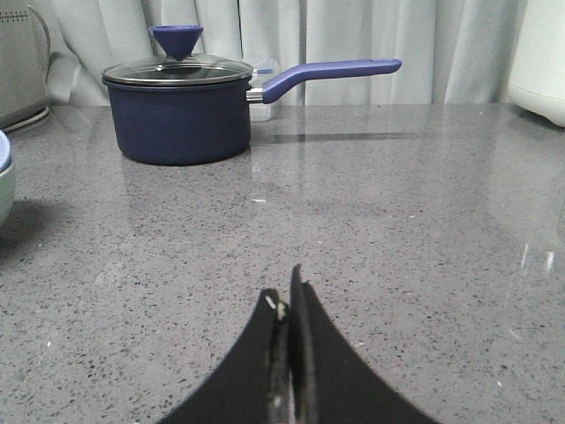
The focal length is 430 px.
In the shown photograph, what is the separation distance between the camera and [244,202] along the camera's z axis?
15.17 inches

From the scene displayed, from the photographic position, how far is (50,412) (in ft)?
0.625

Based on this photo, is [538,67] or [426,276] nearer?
[426,276]

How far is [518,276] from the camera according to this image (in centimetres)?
27.8

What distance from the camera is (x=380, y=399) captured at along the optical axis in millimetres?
66

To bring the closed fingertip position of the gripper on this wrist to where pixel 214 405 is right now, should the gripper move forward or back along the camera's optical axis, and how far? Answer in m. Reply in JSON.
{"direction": "back", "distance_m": 0.051}

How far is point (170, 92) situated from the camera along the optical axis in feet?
1.420

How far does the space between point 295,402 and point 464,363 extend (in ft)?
0.495

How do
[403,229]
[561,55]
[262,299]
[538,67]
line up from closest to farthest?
1. [262,299]
2. [403,229]
3. [561,55]
4. [538,67]

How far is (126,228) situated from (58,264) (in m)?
0.058

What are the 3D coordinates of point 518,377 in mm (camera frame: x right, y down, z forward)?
(111, 82, 204)

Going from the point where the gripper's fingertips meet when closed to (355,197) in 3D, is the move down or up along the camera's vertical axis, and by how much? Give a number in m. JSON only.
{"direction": "up", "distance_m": 0.036}

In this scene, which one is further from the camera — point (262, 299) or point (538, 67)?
point (538, 67)

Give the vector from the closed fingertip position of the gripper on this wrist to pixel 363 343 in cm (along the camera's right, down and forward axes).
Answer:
(4.0, 4.1, 10.9)

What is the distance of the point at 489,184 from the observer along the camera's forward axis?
417 millimetres

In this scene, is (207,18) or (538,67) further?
(207,18)

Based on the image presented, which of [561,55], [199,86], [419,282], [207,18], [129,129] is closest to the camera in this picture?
[419,282]

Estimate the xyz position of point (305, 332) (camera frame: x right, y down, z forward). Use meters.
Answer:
(0.005, 0.026, 0.088)

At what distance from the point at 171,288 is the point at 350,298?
0.360 feet

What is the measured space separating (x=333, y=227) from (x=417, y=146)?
0.240 m

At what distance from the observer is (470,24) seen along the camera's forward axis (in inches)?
26.26

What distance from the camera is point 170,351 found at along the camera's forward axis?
0.729 ft

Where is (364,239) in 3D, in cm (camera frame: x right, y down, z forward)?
(6.3, 2.8, 32.3)

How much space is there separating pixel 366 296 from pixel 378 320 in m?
0.021

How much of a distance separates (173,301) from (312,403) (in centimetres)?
20.7

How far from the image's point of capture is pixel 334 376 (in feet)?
0.239

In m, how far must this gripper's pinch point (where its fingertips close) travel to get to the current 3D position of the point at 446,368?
0.129
